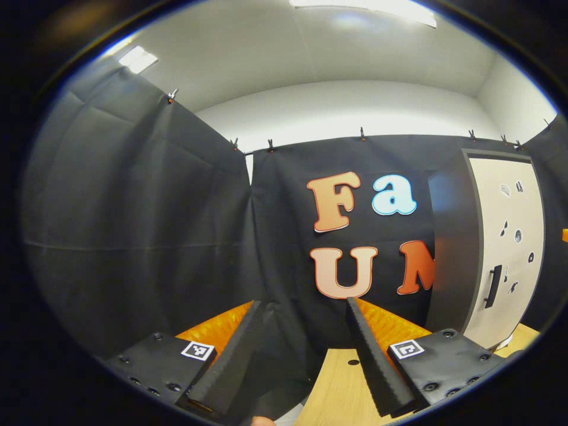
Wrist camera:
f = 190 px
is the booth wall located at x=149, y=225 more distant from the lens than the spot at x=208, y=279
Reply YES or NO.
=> NO
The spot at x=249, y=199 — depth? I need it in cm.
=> 107.8 cm
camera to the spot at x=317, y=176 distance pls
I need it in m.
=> 1.032 m
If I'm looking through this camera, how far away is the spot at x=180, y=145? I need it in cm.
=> 55.5 cm
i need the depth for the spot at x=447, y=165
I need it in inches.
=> 16.4 in
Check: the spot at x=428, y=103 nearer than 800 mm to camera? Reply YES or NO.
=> NO
